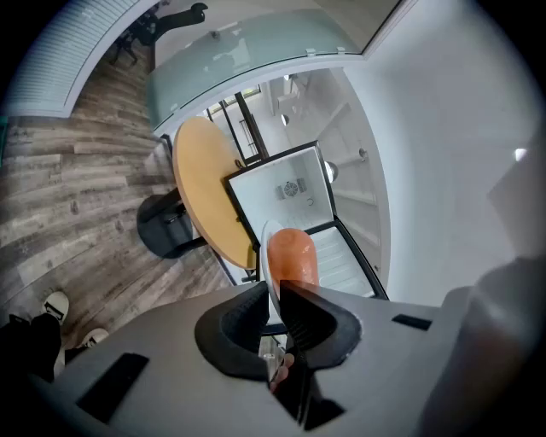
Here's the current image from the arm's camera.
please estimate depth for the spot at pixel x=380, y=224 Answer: Approx. 59.3 inches
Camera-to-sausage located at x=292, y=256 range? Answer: Approx. 4.3 inches
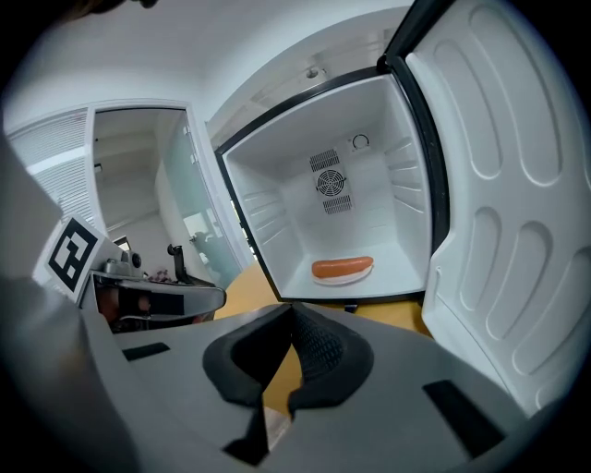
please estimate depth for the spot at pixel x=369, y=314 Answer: Approx. 11.1 inches
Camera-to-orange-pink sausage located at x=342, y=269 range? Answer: Approx. 14.3 inches
